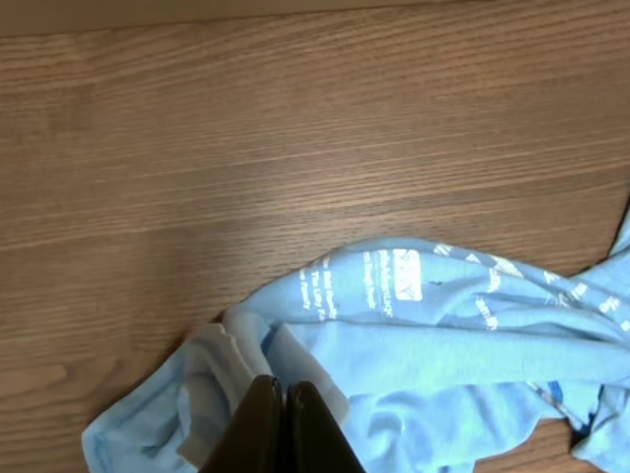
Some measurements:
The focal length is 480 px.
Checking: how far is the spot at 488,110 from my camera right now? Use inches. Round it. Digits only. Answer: 16
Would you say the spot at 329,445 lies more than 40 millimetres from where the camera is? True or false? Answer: true
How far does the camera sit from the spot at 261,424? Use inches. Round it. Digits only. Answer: 3
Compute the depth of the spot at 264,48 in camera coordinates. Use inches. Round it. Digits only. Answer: 15
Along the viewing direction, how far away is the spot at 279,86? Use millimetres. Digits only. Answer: 383
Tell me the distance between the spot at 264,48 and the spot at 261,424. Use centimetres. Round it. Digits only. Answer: 36
